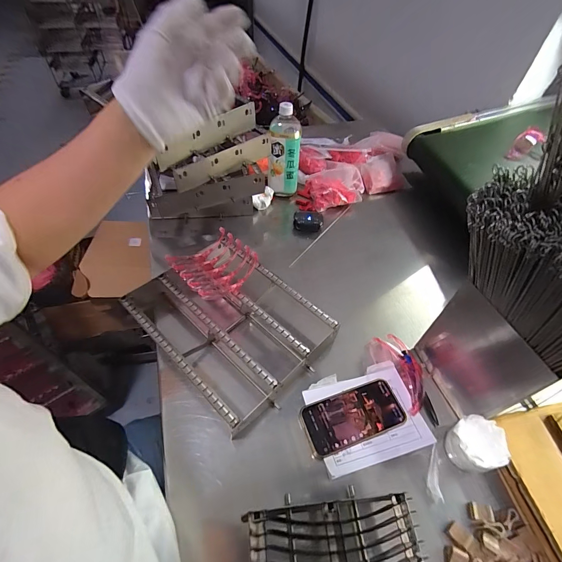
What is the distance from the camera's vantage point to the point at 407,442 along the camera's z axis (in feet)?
1.549

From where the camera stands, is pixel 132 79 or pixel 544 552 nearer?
pixel 132 79

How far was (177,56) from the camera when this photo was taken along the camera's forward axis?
0.993ft

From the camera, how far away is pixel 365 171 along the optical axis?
89.0 cm

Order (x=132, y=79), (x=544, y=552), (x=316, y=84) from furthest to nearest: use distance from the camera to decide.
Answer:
(x=316, y=84) > (x=544, y=552) > (x=132, y=79)

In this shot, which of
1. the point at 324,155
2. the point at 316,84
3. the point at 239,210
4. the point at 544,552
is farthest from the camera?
the point at 316,84

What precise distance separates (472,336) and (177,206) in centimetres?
67.1

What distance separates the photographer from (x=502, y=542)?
39.6 cm

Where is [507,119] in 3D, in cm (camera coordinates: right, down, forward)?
(63.2, -45.0, 86.3)

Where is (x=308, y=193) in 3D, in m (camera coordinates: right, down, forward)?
(0.077, -0.243, 0.854)

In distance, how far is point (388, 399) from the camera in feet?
1.643

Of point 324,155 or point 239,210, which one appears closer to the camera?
point 239,210

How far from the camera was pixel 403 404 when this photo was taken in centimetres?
50.3

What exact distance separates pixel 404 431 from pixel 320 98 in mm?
2239

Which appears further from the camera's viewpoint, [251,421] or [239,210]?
[239,210]

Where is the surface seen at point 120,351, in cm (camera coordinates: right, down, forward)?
(-65.2, 28.6, 125.8)

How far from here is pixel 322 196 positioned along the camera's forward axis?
0.816 m

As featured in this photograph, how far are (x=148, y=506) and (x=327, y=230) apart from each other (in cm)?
62.8

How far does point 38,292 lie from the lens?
877 millimetres

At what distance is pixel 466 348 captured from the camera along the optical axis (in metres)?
0.588

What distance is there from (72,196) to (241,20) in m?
0.260

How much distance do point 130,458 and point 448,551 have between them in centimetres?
43.1

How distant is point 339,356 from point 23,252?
22.75 inches
